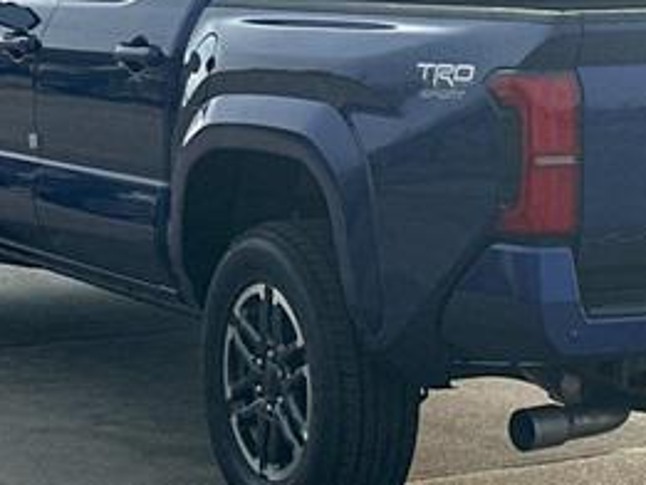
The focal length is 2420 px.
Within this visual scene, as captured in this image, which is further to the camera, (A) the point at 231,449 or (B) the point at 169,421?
(B) the point at 169,421

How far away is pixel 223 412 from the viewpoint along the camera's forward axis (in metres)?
6.70

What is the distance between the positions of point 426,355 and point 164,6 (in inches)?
67.4

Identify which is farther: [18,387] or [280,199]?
[18,387]

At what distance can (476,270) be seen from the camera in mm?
5671

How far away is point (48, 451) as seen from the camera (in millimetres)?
7470

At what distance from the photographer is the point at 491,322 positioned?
5.67 metres

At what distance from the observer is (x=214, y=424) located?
22.1 ft

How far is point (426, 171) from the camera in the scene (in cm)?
575

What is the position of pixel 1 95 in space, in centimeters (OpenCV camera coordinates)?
(-106, -49, 808)

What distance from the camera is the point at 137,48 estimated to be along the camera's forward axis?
715 centimetres

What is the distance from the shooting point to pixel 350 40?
6090 millimetres

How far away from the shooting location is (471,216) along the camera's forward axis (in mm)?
5630

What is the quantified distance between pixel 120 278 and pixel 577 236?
2273 mm

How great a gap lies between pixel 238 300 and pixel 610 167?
142cm

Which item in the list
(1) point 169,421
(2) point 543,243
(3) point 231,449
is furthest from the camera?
(1) point 169,421

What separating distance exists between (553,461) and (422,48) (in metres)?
1.98

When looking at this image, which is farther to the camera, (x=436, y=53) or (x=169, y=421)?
(x=169, y=421)

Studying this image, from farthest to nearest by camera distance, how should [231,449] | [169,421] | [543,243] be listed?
[169,421] > [231,449] > [543,243]

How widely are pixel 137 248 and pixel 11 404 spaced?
1213mm

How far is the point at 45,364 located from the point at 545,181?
373cm

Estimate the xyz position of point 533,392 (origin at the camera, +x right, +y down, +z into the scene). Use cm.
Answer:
(73, 52, 840)

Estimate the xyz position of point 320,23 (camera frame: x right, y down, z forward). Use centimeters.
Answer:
(-1, -57, 626)
